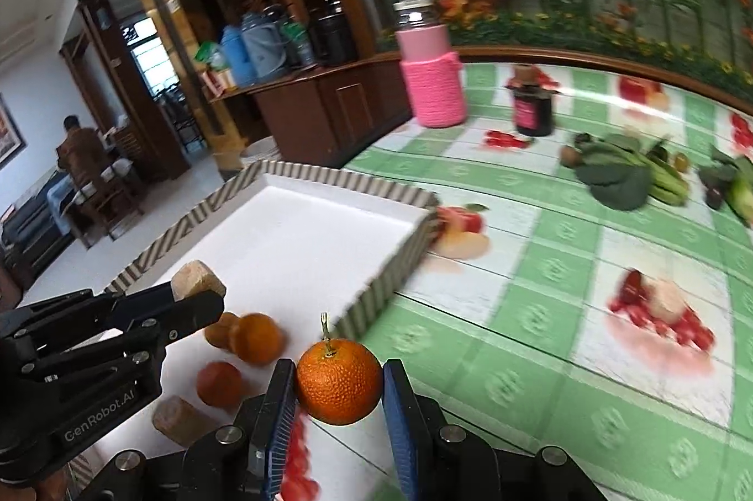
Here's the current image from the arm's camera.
Prompt: Of the statements the pink knit-sleeved bottle located at (429, 64) is nearer or the orange located at (337, 373) is nearer, regarding closeness to the lens, which one is an error?
Response: The pink knit-sleeved bottle is nearer.

Prompt: If the picture loses rows of pixels from its bottom, does the orange located at (337, 373) outlast the pink knit-sleeved bottle located at (429, 64)?
Response: No.

